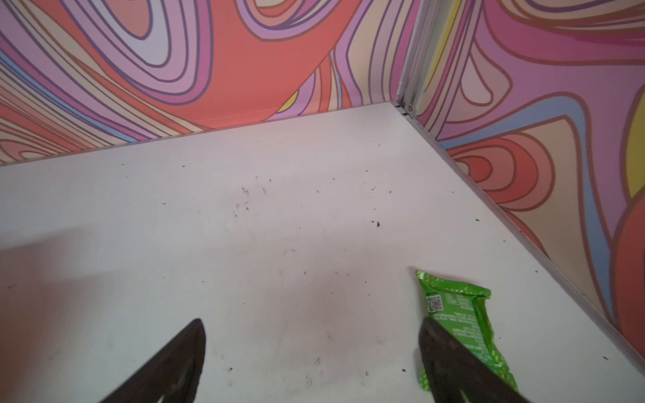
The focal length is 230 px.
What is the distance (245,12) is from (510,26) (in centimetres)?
36.5

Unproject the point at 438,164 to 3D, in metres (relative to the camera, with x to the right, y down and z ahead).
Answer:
(0.175, -0.053, 0.355)

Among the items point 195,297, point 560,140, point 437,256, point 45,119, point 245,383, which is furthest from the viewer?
point 45,119

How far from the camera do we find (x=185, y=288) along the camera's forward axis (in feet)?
0.754

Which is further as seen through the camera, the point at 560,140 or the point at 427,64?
the point at 427,64

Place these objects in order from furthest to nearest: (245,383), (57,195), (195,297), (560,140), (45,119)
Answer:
(45,119) → (57,195) → (560,140) → (195,297) → (245,383)

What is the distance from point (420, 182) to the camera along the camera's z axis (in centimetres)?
33.1

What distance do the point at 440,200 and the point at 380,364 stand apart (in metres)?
0.204

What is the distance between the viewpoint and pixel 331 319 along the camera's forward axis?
8.53 inches

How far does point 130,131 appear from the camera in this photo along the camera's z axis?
39.7 cm

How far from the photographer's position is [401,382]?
190 millimetres

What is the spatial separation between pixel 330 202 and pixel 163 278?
208 millimetres

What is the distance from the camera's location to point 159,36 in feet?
1.062

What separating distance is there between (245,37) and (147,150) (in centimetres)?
23.9

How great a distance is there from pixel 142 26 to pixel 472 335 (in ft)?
1.724

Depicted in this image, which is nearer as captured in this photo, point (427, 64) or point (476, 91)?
point (476, 91)

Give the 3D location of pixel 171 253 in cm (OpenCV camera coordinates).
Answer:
(-17.6, 5.6, 25.3)

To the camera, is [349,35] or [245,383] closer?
[245,383]

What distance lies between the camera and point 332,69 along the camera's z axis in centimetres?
42.5

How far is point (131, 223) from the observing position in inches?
10.95

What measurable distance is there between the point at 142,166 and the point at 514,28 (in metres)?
0.554

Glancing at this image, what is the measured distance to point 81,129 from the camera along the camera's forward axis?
0.372 meters

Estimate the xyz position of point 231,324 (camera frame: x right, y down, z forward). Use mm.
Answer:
(-87, 109, 211)
